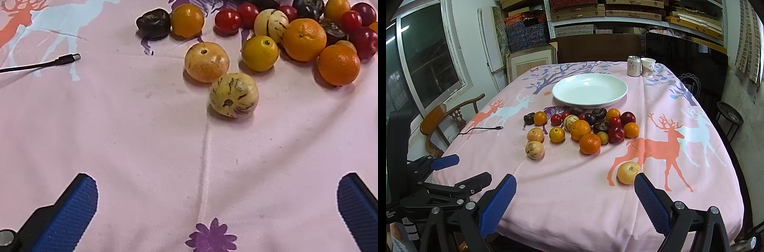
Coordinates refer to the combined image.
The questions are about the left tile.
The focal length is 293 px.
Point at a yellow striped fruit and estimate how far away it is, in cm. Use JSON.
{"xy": [234, 95], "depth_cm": 24.1}
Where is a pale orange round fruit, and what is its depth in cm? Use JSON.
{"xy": [207, 63], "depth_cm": 27.1}
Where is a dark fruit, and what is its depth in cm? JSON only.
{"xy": [153, 23], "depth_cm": 32.0}
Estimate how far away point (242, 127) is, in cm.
25.7
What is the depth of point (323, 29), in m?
0.325
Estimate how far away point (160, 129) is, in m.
0.250
